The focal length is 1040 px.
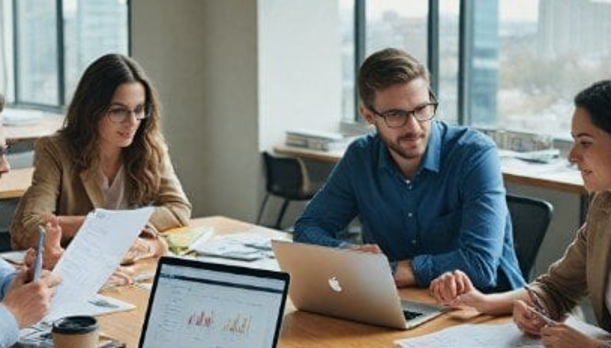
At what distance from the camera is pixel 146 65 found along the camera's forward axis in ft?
22.3

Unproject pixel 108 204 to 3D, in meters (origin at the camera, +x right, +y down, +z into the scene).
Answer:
(-0.65, 0.10, 3.46)

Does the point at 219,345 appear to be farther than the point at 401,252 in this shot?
No

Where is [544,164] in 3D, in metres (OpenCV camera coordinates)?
(1.18, -0.05, 5.17)

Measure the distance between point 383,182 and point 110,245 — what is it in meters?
0.94

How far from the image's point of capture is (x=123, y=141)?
3379 millimetres

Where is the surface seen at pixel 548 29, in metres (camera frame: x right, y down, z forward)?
(1.31, -0.78, 5.66)

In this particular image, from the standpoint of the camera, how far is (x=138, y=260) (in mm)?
3033

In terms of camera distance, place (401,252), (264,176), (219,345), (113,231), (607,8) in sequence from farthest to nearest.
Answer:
(264,176), (607,8), (401,252), (113,231), (219,345)

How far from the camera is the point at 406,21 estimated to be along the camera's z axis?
21.3 ft

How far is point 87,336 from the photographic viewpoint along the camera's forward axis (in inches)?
77.6

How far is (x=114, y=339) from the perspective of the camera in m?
2.26

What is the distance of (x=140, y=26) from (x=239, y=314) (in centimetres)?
509

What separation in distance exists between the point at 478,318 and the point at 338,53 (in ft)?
15.1

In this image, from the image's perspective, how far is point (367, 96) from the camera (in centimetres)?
296

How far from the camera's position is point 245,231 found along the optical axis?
3.46 metres

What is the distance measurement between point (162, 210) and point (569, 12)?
116 inches

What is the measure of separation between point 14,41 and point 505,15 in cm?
536

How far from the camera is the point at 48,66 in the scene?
9248 millimetres

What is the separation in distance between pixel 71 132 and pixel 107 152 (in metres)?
0.13

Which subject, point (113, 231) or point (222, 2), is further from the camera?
point (222, 2)

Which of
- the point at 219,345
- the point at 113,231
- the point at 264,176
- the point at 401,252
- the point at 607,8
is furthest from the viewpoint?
the point at 264,176

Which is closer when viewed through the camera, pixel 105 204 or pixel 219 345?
pixel 219 345
